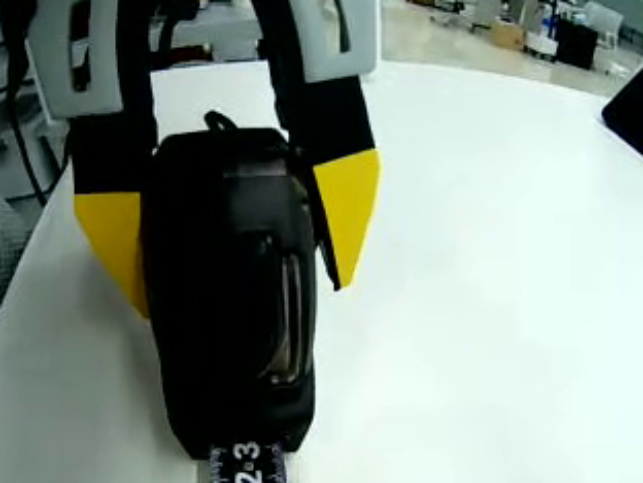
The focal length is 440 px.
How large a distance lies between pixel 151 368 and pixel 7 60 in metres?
1.073

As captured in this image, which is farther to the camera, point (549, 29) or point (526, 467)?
point (549, 29)

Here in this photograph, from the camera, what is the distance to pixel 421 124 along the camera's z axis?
1.121ft

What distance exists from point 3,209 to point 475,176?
11.73 inches

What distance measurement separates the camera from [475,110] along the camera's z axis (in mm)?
387

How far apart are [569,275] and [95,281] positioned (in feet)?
0.813

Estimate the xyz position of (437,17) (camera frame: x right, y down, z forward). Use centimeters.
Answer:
(151.2, -272.5, 475.1)

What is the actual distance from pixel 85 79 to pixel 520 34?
17.187ft

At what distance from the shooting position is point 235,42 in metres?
0.884

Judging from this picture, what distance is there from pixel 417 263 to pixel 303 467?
11.6cm

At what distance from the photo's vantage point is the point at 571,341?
182mm

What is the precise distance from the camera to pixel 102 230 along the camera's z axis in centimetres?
11.7

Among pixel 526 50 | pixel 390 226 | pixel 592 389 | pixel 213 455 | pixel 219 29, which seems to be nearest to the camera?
pixel 213 455

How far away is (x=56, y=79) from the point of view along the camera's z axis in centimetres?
10.0

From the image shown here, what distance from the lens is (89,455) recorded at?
0.398ft

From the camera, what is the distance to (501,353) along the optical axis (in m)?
0.173

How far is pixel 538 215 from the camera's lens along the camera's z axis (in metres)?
0.259

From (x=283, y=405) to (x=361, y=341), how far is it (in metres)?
0.064

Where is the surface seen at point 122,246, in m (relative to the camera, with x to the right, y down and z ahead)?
(-0.058, 0.001, 0.120)

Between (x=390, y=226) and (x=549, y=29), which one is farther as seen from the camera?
(x=549, y=29)

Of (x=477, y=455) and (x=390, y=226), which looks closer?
(x=477, y=455)

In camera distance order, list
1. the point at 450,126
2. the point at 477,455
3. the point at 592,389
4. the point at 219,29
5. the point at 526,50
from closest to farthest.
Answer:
the point at 477,455
the point at 592,389
the point at 450,126
the point at 219,29
the point at 526,50

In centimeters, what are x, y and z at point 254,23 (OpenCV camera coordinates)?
(-12.5, -47.8, 86.8)
